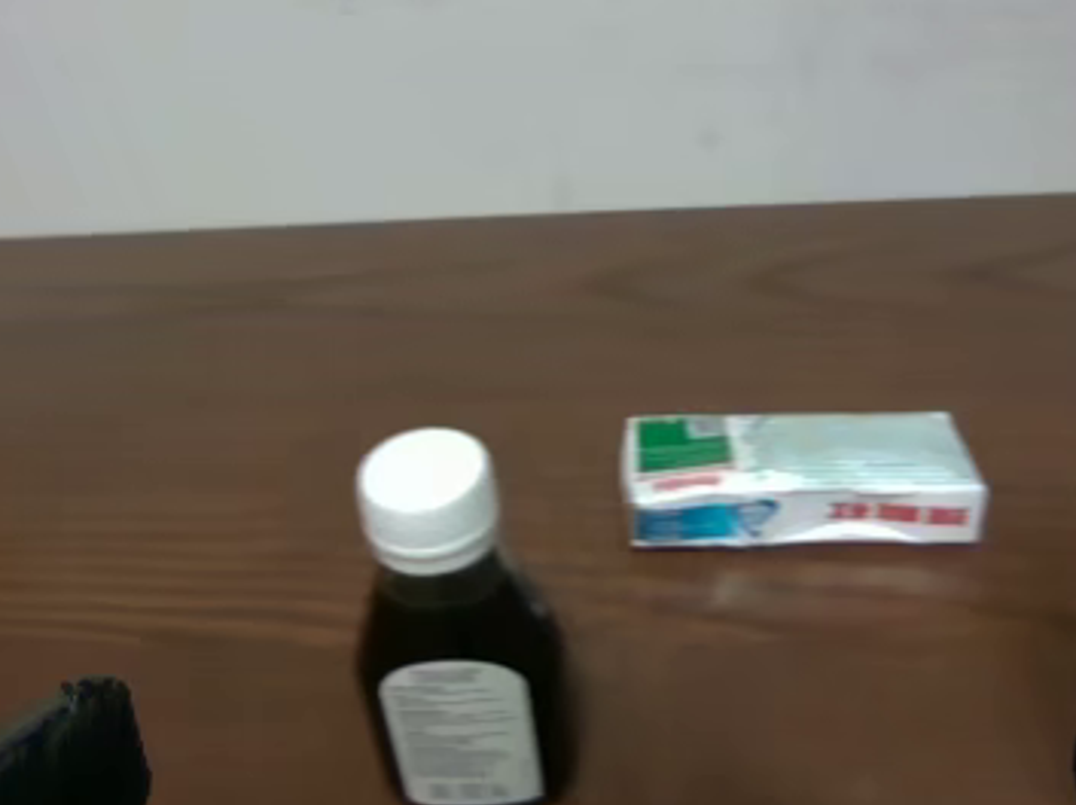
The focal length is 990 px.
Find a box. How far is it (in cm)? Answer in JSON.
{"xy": [739, 480], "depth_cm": 33.6}
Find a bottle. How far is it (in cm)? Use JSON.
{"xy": [461, 657], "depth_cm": 23.1}
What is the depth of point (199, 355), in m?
0.49
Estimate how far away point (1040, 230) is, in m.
0.55
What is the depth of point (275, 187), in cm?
60.8
